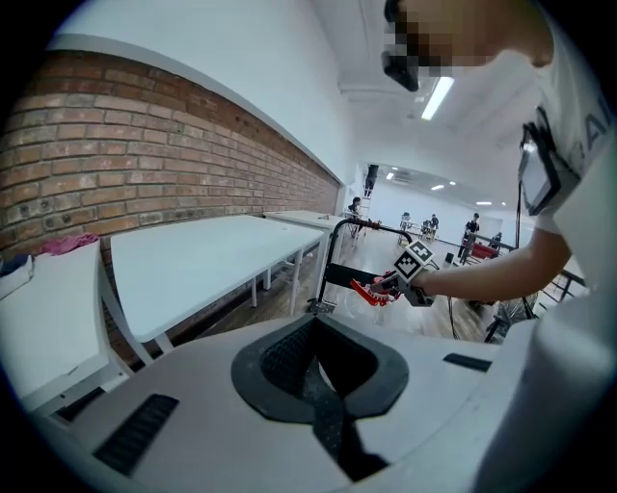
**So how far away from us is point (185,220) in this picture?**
0.59m, roughly.

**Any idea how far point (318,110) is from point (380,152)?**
It's about 2.46m.

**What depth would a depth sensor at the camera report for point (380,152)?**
2.97m.

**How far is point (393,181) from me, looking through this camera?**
The camera is 4.75m from point (393,181).

